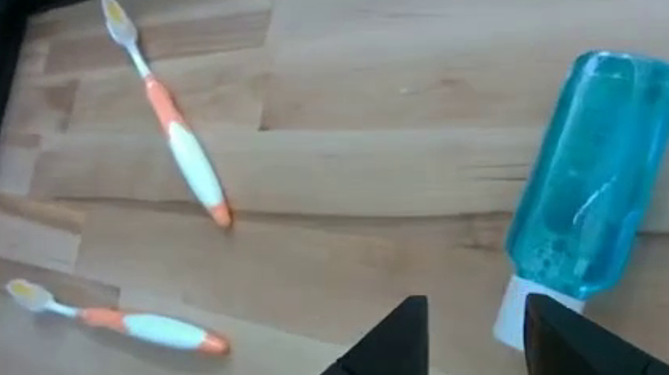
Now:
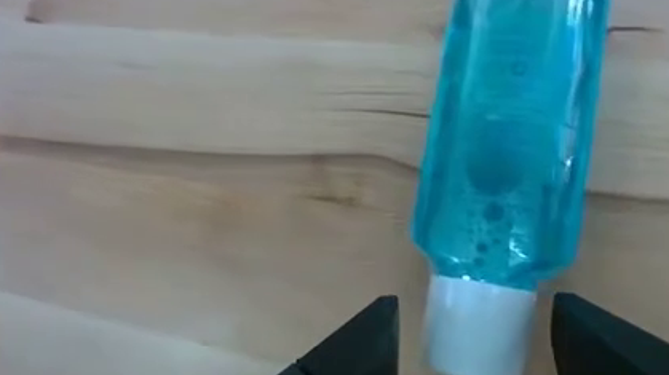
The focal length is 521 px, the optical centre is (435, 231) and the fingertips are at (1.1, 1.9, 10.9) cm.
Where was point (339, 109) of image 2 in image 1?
[478, 178]
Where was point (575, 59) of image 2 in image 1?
[643, 131]
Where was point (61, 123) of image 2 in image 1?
[283, 200]
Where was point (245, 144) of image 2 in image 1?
[411, 209]
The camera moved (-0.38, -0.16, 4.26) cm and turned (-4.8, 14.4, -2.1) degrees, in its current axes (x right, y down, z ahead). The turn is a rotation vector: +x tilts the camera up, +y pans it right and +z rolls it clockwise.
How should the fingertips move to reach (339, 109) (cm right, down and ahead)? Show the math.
In image 1: (478, 178)
Lens distortion: small
With the camera's turn undone = (478, 178) rotated by (4.8, -14.4, 2.1) degrees = (349, 132)
Parallax in y = 132 - 109 = 23 px
Pixels from centre = 132 - 231 = -99 px
Depth = (focal length · move down - pixels from centre · move ahead) / parallax = (521 · (-0.16) - (-99) · 4.26) / 23 = (-83.36 - (-421.74)) / 23 = 338.38 / 23 = 14.7 cm
Right of the camera = (x - centre x) · depth / focal length = (339 - 435) · 14.7 / 521 = -2.7 cm
Down from the camera = (y - centre y) · depth / focal length = (109 - 231) · 14.7 / 521 = -3.4 cm
Offset = (right, down, depth) - fingertips = (-2.7, -3.4, 14.7) - (1.1, 1.9, 10.9) = (-3.8, -5.3, 3.8) cm
If I closed now, would that point be between the fingertips? no
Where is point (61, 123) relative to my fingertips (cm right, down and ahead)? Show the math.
In image 1: (283, 200)
Lens distortion: small
With the camera's turn undone = (283, 200) rotated by (4.8, -14.4, 2.1) degrees = (126, 141)
Parallax in x = 126 - 61 = 65 px
Pixels from centre = 126 - 435 = -309 px
Depth = (focal length · move right - pixels from centre · move ahead) / parallax = (521 · (-0.38) - (-309) · 4.26) / 65 = (-197.98 - (-1316.34)) / 65 = 1118.36 / 65 = 17.2 cm
Right of the camera ≈ -12.5 cm
Down from the camera ≈ -3.6 cm
Offset = (right, down, depth) - fingertips = (-12.5, -3.6, 17.2) - (1.1, 1.9, 10.9) = (-13.6, -5.5, 6.3) cm
If I closed now, would that point be between the fingertips? no
